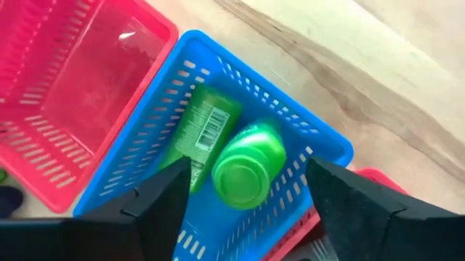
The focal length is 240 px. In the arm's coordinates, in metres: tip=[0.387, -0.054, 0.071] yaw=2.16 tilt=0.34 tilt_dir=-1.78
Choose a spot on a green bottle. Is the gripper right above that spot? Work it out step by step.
Green bottle: at (251, 160)
Going straight down, the gripper lands at: (254, 169)
Offset right in the picture ≈ -0.002 m
Offset up in the picture ≈ 0.005 m
Picture right, in the arm's axes = (cos(yaw), sin(yaw)) = (cos(2.16), sin(2.16)) = (-0.556, 0.831)
Picture up, in the arm's axes = (-sin(yaw), cos(yaw)) = (-0.831, -0.556)
Move = offset right × picture right + offset up × picture up = -0.002 × (-0.556, 0.831) + 0.005 × (-0.831, -0.556) = (-0.003, -0.004) m
New position = tip + move = (0.387, -0.054) + (-0.003, -0.004) = (0.384, -0.058) m
Length of the move = √((-0.003)² + (-0.004)²) = 0.005 m
Lined up (within 0.02 m)? 0.005 < 0.02, so yes
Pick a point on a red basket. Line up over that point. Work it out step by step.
Red basket: at (86, 47)
Going straight down, the gripper lands at: (254, 169)
Offset right in the picture ≈ -0.158 m
Offset up in the picture ≈ 0.078 m
Picture right, in the arm's axes = (cos(yaw), sin(yaw)) = (cos(2.16), sin(2.16)) = (-0.556, 0.831)
Picture up, in the arm's axes = (-sin(yaw), cos(yaw)) = (-0.831, -0.556)
Move = offset right × picture right + offset up × picture up = -0.158 × (-0.556, 0.831) + 0.078 × (-0.831, -0.556) = (0.023, -0.175) m
New position = tip + move = (0.387, -0.054) + (0.023, -0.175) = (0.410, -0.229) m
Length of the move = √(0.023² + (-0.175)²) = 0.177 m
Lined up already (within 0.02 m)? 0.177 ≥ 0.02, so no
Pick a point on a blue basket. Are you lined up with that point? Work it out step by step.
Blue basket: at (227, 234)
Going straight down, the gripper lands at: (254, 169)
Offset right in the picture ≈ -0.034 m
Offset up in the picture ≈ -0.081 m
Picture right, in the arm's axes = (cos(yaw), sin(yaw)) = (cos(2.16), sin(2.16)) = (-0.556, 0.831)
Picture up, in the arm's axes = (-sin(yaw), cos(yaw)) = (-0.831, -0.556)
Move = offset right × picture right + offset up × picture up = -0.034 × (-0.556, 0.831) + (-0.081) × (-0.831, -0.556) = (0.086, 0.017) m
New position = tip + move = (0.387, -0.054) + (0.086, 0.017) = (0.473, -0.037) m
Length of the move = √(0.086² + 0.017²) = 0.088 m
Lined up (within 0.02 m)? 0.088 ≥ 0.02, so no
